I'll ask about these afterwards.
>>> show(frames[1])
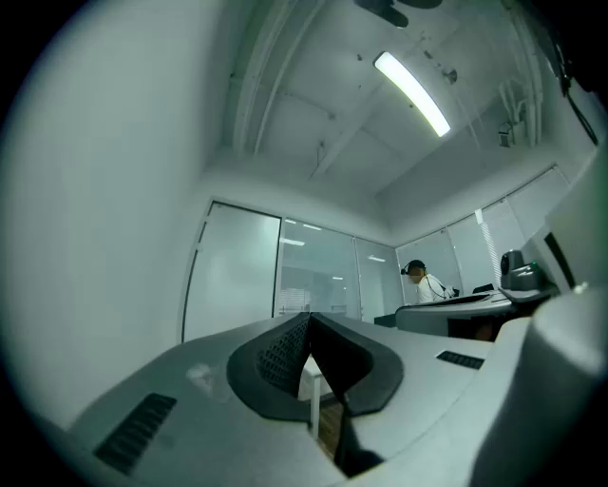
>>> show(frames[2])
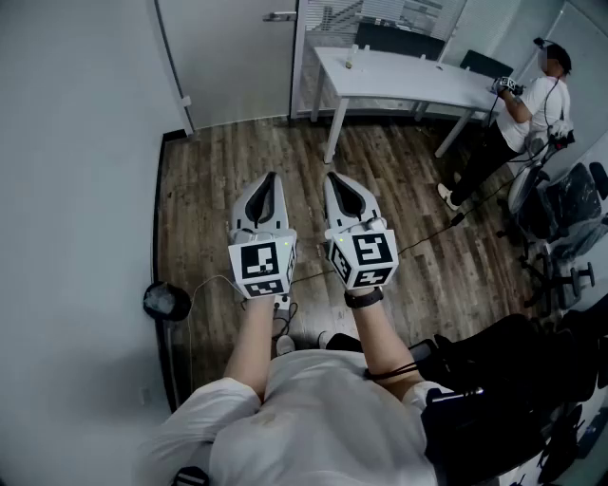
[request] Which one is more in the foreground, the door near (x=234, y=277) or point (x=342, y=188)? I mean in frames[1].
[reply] The door near (x=234, y=277)
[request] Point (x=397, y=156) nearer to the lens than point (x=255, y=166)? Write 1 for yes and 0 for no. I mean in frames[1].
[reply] 0
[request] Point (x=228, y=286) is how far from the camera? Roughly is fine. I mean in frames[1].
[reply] Roughly 4 ft
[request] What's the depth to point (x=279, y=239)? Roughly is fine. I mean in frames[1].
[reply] Roughly 6 ft
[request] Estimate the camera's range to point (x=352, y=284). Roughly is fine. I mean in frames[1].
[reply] Roughly 7 ft
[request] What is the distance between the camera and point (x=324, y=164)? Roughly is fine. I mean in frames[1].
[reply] Roughly 8 ft
